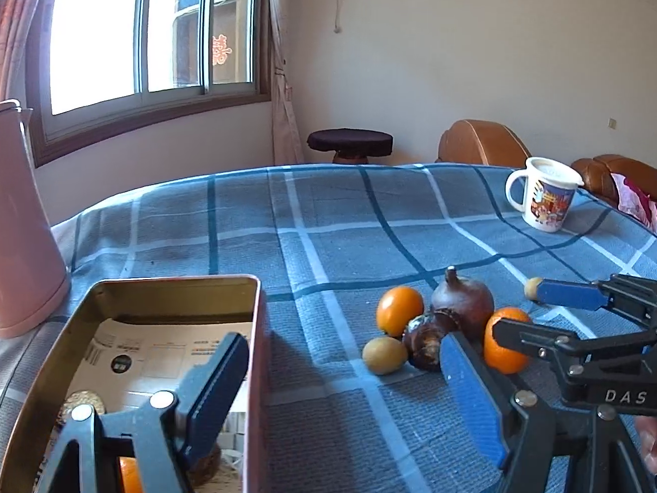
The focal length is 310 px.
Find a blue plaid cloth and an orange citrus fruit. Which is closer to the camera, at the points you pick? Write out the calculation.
Blue plaid cloth: pixel (378, 473), depth ≈ 13.4 cm
Orange citrus fruit: pixel (400, 305), depth ≈ 22.0 cm
Compare the depths: 13.4 < 22.0
Closer: blue plaid cloth
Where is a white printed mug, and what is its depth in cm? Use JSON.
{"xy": [551, 184], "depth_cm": 36.5}
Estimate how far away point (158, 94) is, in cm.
111.0
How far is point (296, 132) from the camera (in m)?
2.285
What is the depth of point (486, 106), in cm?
203.0
